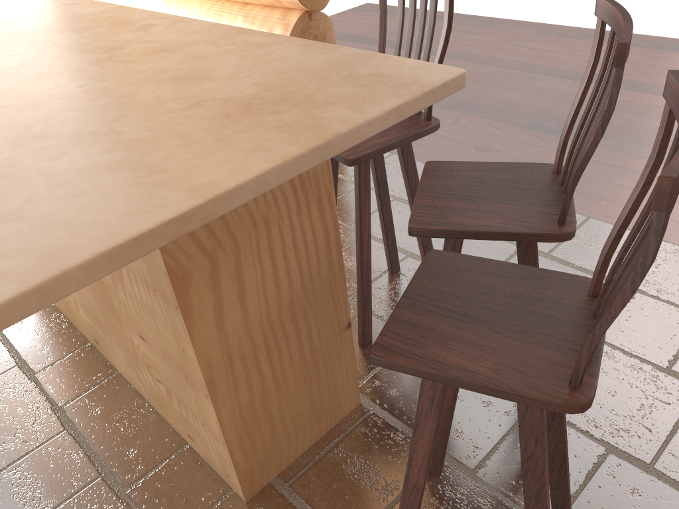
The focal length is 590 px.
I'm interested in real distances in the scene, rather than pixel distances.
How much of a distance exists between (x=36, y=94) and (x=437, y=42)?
4.88 metres

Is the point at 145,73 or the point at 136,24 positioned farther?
the point at 136,24

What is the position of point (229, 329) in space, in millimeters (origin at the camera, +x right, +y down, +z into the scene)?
(-294, 198, 1564)

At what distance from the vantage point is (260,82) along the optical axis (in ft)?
4.57

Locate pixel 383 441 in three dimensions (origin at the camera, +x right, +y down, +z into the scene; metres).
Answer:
(0.15, 0.64, 2.03)

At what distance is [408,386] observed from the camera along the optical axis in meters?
2.22

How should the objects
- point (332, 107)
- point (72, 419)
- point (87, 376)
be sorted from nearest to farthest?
1. point (332, 107)
2. point (72, 419)
3. point (87, 376)

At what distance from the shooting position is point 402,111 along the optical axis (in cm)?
121

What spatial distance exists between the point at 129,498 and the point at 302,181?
4.04ft

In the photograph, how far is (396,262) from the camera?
277 centimetres

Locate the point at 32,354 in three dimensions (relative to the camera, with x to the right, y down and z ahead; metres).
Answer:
(-1.36, 0.44, 2.59)

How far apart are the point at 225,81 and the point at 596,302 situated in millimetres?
986

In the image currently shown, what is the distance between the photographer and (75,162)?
112 cm

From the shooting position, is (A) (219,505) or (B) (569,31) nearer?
(A) (219,505)

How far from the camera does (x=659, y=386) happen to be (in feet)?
6.88

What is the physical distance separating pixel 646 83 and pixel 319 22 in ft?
8.20

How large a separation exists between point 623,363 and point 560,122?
2.24 m

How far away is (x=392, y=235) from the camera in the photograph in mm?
2654

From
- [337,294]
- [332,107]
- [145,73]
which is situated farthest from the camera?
[337,294]

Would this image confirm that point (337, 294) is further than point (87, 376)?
No

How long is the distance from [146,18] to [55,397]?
151cm

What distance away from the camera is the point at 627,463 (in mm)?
1867

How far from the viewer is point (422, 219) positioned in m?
1.58
